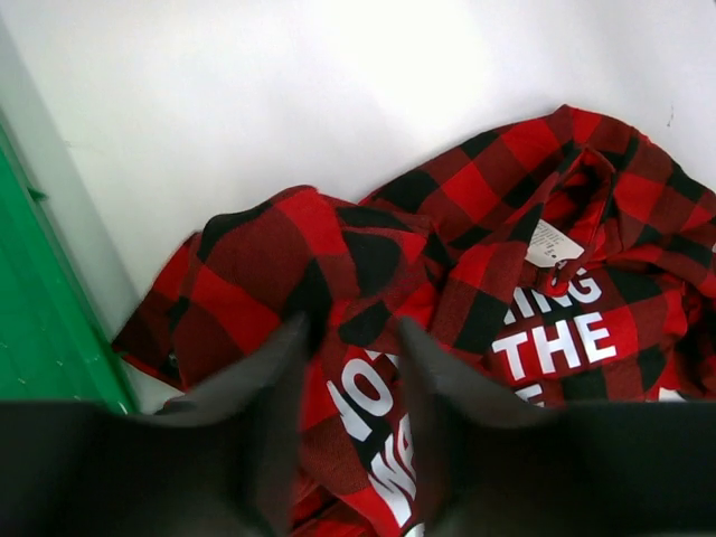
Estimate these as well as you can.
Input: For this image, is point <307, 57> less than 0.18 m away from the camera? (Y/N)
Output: N
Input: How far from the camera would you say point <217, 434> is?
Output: Roughly 0.055 m.
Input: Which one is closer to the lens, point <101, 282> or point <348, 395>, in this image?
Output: Point <348, 395>, by the look of it.
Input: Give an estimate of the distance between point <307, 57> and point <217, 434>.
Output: It comes to 0.371 m.
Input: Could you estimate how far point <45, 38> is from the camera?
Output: 0.329 m from the camera.
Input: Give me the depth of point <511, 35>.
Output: Approximately 0.405 m.
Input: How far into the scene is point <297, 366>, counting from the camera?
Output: 0.119 m from the camera.
